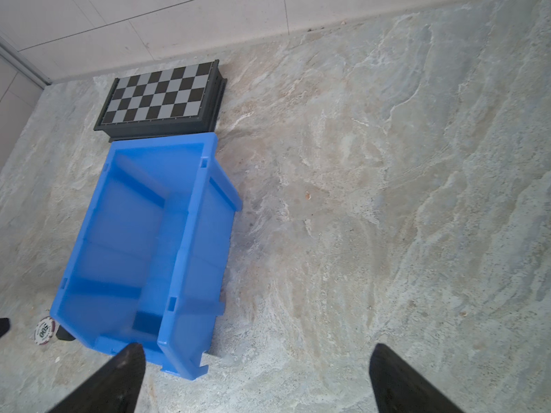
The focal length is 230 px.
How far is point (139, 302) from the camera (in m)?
0.349
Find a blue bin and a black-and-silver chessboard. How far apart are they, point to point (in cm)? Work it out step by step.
Blue bin: pixel (143, 278), depth ≈ 35.8 cm
Black-and-silver chessboard: pixel (163, 103), depth ≈ 44.0 cm
Gap across the image ≈ 28.9 cm
Depth gap = 44.0 - 35.8 = 8.2 cm
Distance = √(gap across the image² + depth gap²) = √(28.9² + 8.2²) = 30.0 cm
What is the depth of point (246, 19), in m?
0.429
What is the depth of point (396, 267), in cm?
26.6
